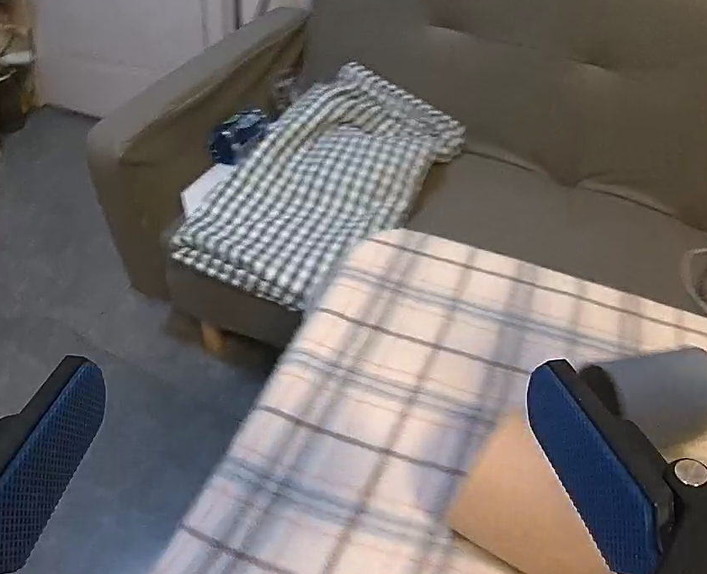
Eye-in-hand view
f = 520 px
Question: What's the range from the camera to pixel (39,309)? Report lengths in millimetres.
Answer: 977

Question: Find the distance between pixel (691,119) and the camera. Report lengths in millimetres.
Answer: 778

Question: Which object, pixel (334,341) or pixel (156,156), has more distance to the camera?
Answer: pixel (156,156)

Question: What's the range from the camera to pixel (672,268)? Report lengths in millimetres.
Answer: 774

